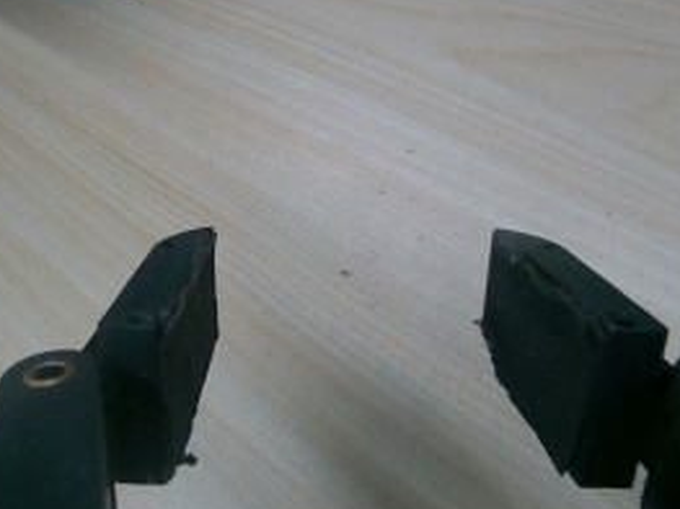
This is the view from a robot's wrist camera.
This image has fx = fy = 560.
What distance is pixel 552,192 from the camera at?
15.4 cm
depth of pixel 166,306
7.2 cm
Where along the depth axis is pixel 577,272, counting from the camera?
8.0 cm
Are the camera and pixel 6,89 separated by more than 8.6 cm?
yes
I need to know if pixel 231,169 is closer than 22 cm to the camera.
yes
